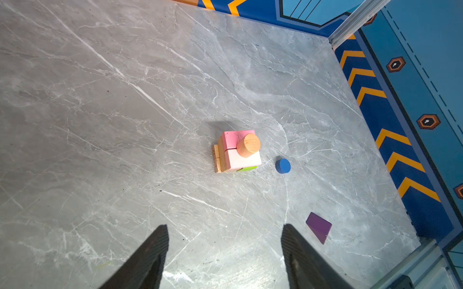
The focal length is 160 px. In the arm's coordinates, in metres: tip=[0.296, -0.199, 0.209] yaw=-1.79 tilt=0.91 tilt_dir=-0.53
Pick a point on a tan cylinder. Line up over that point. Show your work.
Tan cylinder: pixel (248, 147)
Going straight down, the gripper lands at: (179, 220)
Error right in the image ~ 0.081 m
Error up in the image ~ 0.098 m
Image right, in the arm's axes = (cos(yaw), sin(yaw)) = (cos(-1.79), sin(-1.79)) = (-0.217, -0.976)
Image up, in the arm's axes = (-sin(yaw), cos(yaw)) = (0.976, -0.217)
Move = error right * image right + error up * image up = 0.081 * (-0.217, -0.976) + 0.098 * (0.976, -0.217) = (0.078, -0.100) m
Goal = tip + move = (0.296, -0.199) + (0.078, -0.100) = (0.374, -0.299) m
Distance to move = sqrt(0.078**2 + (-0.100)**2) = 0.127 m
Lined up already (within 0.02 m)? 0.127 >= 0.02, so no
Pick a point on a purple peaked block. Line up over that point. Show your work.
Purple peaked block: pixel (319, 225)
Going straight down, the gripper lands at: (179, 220)
Error right in the image ~ 0.283 m
Error up in the image ~ -0.014 m
Image right, in the arm's axes = (cos(yaw), sin(yaw)) = (cos(-1.79), sin(-1.79)) = (-0.217, -0.976)
Image up, in the arm's axes = (-sin(yaw), cos(yaw)) = (0.976, -0.217)
Move = error right * image right + error up * image up = 0.283 * (-0.217, -0.976) + (-0.014) * (0.976, -0.217) = (-0.075, -0.273) m
Goal = tip + move = (0.296, -0.199) + (-0.075, -0.273) = (0.221, -0.472) m
Distance to move = sqrt((-0.075)**2 + (-0.273)**2) = 0.283 m
Lined up already (within 0.02 m)? 0.283 >= 0.02, so no
